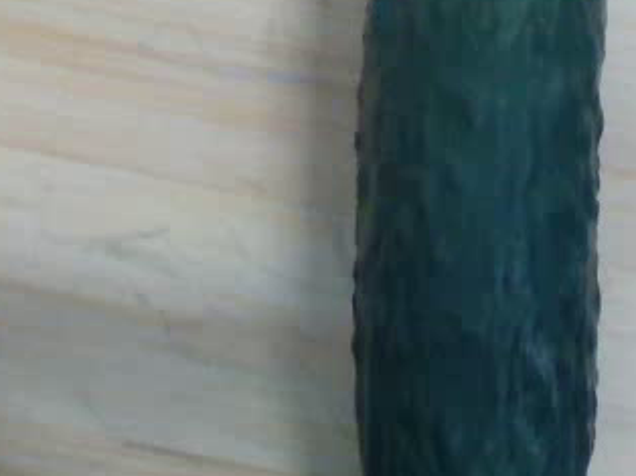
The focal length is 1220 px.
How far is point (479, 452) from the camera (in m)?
0.16
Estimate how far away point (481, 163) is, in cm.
15.9
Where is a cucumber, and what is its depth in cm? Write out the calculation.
Location: (481, 300)
Endpoints: (353, 336), (596, 343)
Apparent size = sqrt((596 - 353)^2 + (343 - 336)^2) = 243 px
Physical size: about 3.3 cm
Depth = focal length * physical size / apparent size = 1220 * 3.3 / 243 = 16.6 cm
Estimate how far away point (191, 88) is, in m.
0.21
